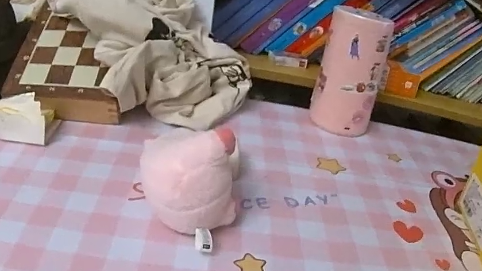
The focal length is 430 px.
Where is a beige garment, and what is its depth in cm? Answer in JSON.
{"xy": [165, 47], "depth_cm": 48.8}
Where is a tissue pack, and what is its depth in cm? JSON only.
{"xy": [18, 119], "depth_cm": 43.3}
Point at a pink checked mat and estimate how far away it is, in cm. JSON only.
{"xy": [27, 213], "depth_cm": 35.5}
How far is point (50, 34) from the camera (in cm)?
50.3
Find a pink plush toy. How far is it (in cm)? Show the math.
Pixel: (191, 185)
Endpoints: (189, 131), (189, 235)
Apparent size = 235 - 131 = 104 px
Actual size: about 8.4 cm
Depth = focal length * actual size / apparent size = 430 * 8.4 / 104 = 34.7 cm
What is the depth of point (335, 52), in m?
0.510
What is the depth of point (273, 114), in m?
0.580
